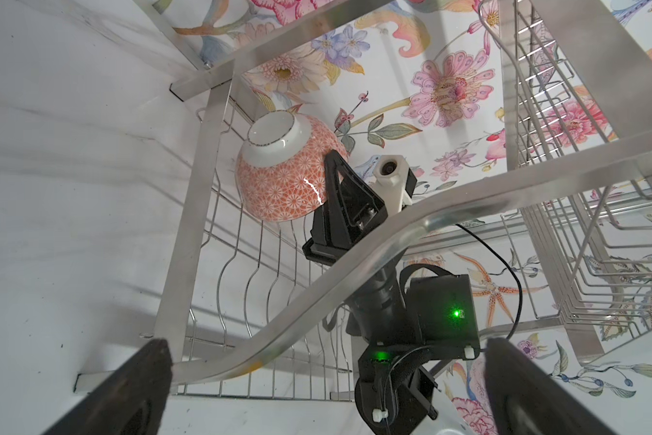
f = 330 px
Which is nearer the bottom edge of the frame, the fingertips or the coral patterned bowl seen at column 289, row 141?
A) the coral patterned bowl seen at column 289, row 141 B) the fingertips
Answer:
B)
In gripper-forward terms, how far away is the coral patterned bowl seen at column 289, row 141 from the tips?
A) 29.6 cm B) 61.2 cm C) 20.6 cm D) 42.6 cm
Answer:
C)
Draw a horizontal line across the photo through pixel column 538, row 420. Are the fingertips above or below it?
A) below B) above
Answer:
B)
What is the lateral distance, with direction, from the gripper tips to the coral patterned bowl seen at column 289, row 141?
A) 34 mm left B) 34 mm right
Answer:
A)
